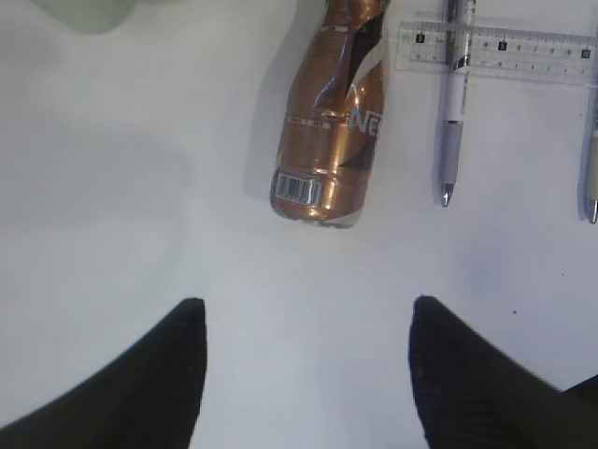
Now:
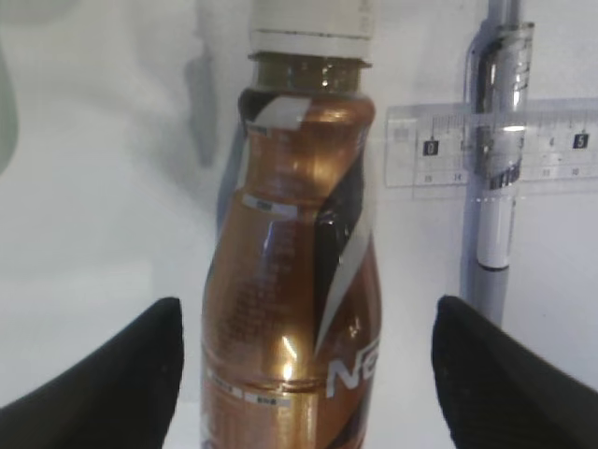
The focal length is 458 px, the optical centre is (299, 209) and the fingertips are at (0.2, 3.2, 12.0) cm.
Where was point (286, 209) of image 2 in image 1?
[341, 29]
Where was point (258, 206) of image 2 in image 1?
[328, 29]
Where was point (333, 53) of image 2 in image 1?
out of view
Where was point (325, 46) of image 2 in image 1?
out of view
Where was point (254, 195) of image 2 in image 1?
[327, 25]
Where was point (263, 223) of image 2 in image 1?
[330, 35]
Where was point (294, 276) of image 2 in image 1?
[341, 58]
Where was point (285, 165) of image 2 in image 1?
[344, 7]
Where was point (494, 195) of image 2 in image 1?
[455, 73]
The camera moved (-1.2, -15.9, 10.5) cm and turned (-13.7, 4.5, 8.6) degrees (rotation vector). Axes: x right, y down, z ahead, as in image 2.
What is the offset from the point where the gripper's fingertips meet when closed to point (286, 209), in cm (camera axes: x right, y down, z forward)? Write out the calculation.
In image 1: (341, 29)
Lens distortion: small
With the camera's turn undone = (341, 29) rotated by (13.7, -4.5, -8.6) degrees = (268, -115)
Parallax in y = -115 - 209 = -324 px
Pixels from centre = -115 - 209 = -324 px
Depth = (focal length * move down - pixels from centre * move ahead) / parallax = (458 * (-15.9) - (-324) * 10.5) / (-324) = (-7282.2 - (-3402)) / (-324) = -3880.2 / (-324) = 12.0 cm
Right of the camera = (x - centre x) * depth / focal length = (286 - 299) * 12.0 / 458 = -0.3 cm
Down from the camera = (y - centre y) * depth / focal length = (209 - 209) * 12.0 / 458 = 0.0 cm
Offset = (right, down, depth) - fingertips = (-0.3, 0.0, 12.0) - (0.2, 3.2, 12.0) = (-0.5, -3.2, 0.0) cm
Between the fingers? no
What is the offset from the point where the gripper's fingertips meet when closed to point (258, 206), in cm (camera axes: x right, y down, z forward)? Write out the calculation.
In image 1: (328, 29)
Lens distortion: small
With the camera's turn undone = (328, 29) rotated by (13.7, -4.5, -8.6) degrees = (253, -113)
Parallax in y = -113 - 206 = -319 px
Pixels from centre = -113 - 209 = -322 px
Depth = (focal length * move down - pixels from centre * move ahead) / parallax = (458 * (-15.9) - (-322) * 10.5) / (-319) = (-7282.2 - (-3381)) / (-319) = -3901.2 / (-319) = 12.2 cm
Right of the camera = (x - centre x) * depth / focal length = (258 - 299) * 12.2 / 458 = -1.1 cm
Down from the camera = (y - centre y) * depth / focal length = (206 - 209) * 12.2 / 458 = -0.1 cm
Offset = (right, down, depth) - fingertips = (-1.1, -0.1, 12.2) - (0.2, 3.2, 12.0) = (-1.3, -3.3, 0.2) cm
Between the fingers? no
